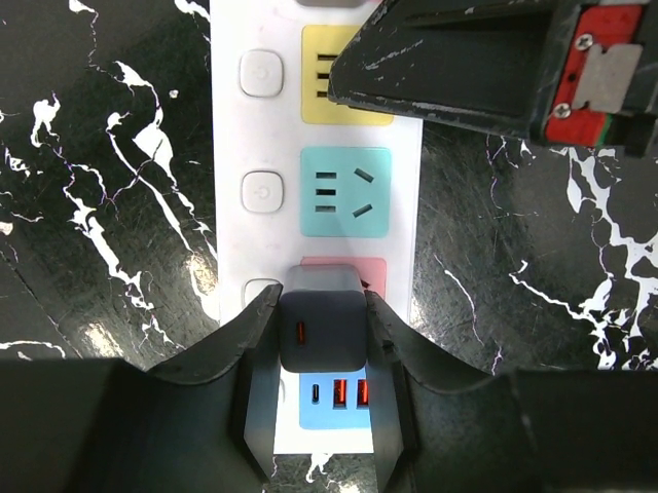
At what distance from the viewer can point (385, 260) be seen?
15.8 centimetres

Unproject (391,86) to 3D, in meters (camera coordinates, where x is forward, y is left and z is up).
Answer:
(0.116, -0.018, 0.048)

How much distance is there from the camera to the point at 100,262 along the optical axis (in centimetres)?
18.6

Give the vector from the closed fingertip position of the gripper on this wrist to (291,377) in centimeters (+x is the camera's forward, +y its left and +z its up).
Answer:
(1.5, 1.4, -3.3)

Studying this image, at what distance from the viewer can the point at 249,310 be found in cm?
11.5

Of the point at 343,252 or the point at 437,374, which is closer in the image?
the point at 437,374

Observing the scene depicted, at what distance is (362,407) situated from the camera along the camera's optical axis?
16.9 centimetres

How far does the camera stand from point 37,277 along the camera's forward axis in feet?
0.613

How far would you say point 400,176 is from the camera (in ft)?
0.497

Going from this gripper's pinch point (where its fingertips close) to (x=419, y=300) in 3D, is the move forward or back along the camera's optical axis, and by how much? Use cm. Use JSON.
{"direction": "forward", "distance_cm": 4.5}

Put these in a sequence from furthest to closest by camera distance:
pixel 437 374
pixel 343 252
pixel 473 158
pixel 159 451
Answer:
pixel 473 158
pixel 343 252
pixel 437 374
pixel 159 451

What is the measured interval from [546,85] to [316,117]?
92mm

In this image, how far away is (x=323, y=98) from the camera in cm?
14.5

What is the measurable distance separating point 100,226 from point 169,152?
0.156 feet

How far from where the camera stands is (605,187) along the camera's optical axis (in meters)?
0.185

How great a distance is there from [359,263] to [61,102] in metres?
0.146

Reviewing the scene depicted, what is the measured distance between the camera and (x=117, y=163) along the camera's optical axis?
6.97 inches

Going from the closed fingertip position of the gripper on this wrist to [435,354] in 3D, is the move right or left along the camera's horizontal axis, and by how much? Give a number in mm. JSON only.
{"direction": "right", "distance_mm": 24}

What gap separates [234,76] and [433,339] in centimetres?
14.7

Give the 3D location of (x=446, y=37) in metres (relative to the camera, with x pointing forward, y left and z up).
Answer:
(0.101, -0.030, 0.054)

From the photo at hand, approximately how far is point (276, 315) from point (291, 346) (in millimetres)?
12

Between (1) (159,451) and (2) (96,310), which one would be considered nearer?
(1) (159,451)

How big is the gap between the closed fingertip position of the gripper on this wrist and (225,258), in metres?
0.043

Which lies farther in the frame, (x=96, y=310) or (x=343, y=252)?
(x=96, y=310)

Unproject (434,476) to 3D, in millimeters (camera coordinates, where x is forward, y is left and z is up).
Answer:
(66, -17, -37)

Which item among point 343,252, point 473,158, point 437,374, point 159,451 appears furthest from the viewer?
point 473,158

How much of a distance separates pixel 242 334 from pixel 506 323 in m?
0.149
